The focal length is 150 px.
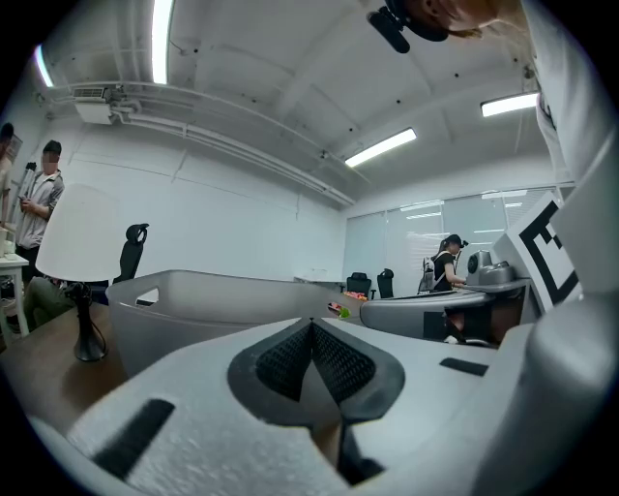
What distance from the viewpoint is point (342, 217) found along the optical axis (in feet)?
12.48

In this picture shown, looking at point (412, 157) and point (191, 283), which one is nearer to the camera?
point (191, 283)

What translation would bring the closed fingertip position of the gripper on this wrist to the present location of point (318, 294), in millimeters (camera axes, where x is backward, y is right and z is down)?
(-263, 18, 71)

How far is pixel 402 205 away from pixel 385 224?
514 mm

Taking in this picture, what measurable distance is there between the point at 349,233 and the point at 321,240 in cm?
75.0

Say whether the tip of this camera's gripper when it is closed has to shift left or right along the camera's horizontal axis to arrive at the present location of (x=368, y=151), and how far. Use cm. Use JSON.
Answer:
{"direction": "right", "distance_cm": 90.6}

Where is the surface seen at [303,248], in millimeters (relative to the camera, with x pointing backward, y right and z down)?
(-3172, -124, 17)

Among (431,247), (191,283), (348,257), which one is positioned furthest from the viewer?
(348,257)

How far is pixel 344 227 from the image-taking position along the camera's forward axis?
3.71 metres

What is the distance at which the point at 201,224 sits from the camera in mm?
2078

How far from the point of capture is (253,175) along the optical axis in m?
2.62

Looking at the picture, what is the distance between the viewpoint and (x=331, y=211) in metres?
3.71

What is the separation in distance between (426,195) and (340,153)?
6.389 ft

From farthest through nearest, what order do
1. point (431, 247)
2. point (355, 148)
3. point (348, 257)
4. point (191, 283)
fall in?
point (348, 257)
point (355, 148)
point (431, 247)
point (191, 283)

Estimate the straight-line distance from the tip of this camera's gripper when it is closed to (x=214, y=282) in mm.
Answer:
288

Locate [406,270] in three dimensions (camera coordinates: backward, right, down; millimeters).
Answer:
(-2351, 1780, 420)

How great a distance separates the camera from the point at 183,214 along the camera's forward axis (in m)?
1.90

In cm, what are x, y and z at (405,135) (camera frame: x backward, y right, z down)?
(-143.4, 128.4, -149.5)

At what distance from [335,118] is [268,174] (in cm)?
173.5

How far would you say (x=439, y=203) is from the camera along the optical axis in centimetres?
198.1

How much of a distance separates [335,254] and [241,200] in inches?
97.05

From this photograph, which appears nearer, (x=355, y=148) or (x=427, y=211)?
(x=427, y=211)

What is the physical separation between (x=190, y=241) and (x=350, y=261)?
328.2 cm

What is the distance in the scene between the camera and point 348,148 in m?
2.68

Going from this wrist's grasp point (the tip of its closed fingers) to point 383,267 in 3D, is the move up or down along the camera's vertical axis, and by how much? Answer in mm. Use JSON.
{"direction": "down", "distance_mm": 352}

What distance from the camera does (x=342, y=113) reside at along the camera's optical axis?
2.03m

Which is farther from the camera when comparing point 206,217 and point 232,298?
point 206,217
